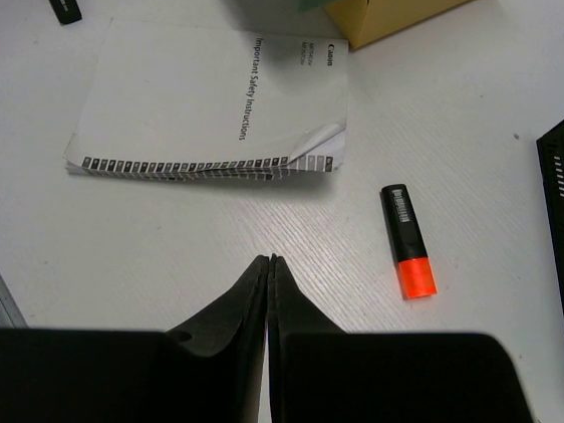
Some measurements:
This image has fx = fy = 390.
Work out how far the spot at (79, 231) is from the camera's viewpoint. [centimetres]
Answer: 35.4 centimetres.
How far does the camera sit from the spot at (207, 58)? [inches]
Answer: Around 16.3 inches.
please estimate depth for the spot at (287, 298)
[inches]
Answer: Depth: 4.0 inches.
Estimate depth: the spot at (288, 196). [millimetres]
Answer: The depth is 372 millimetres.
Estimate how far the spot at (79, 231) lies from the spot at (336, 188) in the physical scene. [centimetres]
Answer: I'd say 23.9 centimetres.
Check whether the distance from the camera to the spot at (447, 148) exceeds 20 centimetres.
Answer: yes
